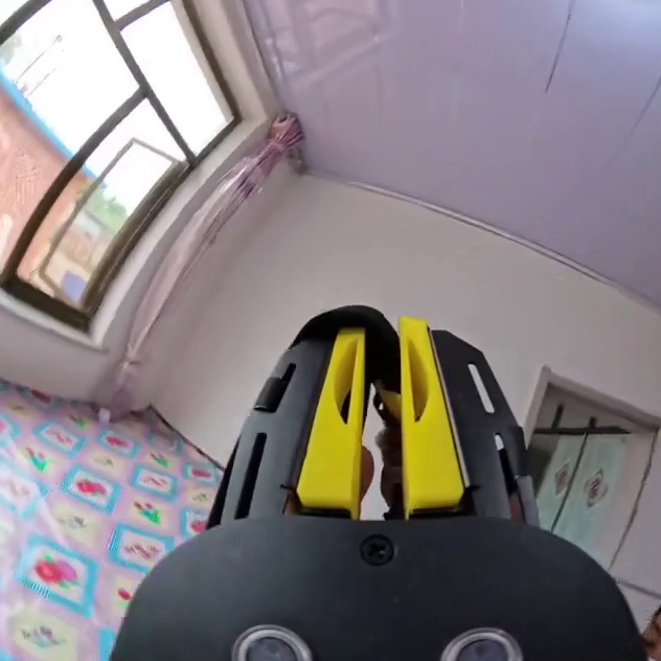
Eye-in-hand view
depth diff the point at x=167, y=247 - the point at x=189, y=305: -1.0 feet.
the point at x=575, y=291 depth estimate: 4.6 feet.
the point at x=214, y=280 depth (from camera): 6.4 feet.
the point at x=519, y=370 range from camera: 4.5 feet.
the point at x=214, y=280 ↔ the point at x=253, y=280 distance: 1.0 feet.
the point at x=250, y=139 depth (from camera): 5.5 feet.
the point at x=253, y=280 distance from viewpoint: 6.2 feet.
